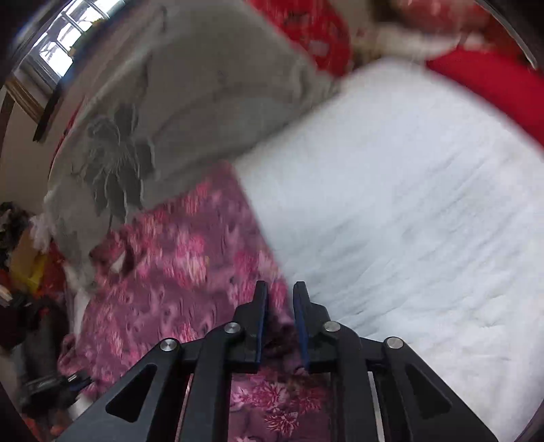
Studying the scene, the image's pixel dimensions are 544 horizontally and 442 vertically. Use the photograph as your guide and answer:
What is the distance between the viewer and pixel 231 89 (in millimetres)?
189

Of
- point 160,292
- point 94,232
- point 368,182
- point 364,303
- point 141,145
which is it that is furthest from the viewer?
point 94,232

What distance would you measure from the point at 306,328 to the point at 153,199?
255mm

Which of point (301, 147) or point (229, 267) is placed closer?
point (229, 267)

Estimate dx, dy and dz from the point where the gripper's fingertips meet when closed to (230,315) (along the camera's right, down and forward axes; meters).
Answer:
(-0.031, 0.022, 0.006)

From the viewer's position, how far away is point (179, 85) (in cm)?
17.7

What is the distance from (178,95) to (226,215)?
15.7 centimetres

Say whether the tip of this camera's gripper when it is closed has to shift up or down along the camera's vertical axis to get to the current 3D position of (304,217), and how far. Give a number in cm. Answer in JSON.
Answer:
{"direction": "up", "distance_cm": 4.6}

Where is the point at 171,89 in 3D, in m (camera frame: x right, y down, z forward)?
(-0.118, -0.162, 0.178)

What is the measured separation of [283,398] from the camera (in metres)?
0.09

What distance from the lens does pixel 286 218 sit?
6.42 inches

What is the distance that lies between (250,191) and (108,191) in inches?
8.82

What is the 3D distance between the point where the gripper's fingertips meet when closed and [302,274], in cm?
1.9

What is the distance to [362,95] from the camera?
0.20 m

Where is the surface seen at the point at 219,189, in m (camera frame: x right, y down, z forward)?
(-0.053, -0.039, 0.195)

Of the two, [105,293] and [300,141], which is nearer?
[300,141]

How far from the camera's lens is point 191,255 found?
17.6 centimetres

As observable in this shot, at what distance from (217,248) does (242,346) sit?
0.11 metres

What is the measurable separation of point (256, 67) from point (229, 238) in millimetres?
190

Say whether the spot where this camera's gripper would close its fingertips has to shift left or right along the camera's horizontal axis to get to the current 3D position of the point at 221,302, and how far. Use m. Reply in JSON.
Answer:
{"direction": "left", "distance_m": 0.040}

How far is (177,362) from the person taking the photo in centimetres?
5.7

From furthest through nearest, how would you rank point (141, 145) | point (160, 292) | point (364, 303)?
point (141, 145), point (160, 292), point (364, 303)

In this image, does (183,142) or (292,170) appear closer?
(292,170)

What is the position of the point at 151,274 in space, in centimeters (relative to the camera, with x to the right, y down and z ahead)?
(-13.1, 4.7, 19.3)

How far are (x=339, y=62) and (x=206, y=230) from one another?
0.37 m

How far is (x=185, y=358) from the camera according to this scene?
2.44 inches

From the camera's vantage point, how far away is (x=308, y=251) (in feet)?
0.46
